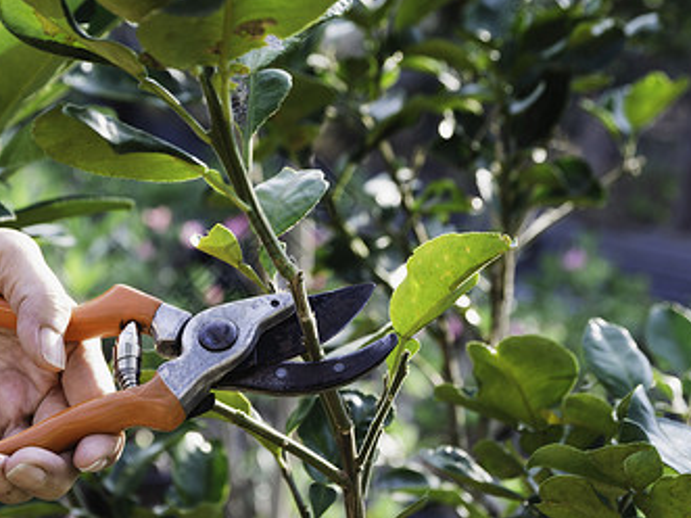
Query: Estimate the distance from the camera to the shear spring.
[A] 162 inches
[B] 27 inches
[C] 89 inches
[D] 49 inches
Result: B
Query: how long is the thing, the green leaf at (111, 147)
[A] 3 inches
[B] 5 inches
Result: A
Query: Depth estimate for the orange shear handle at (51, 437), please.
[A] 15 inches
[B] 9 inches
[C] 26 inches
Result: C
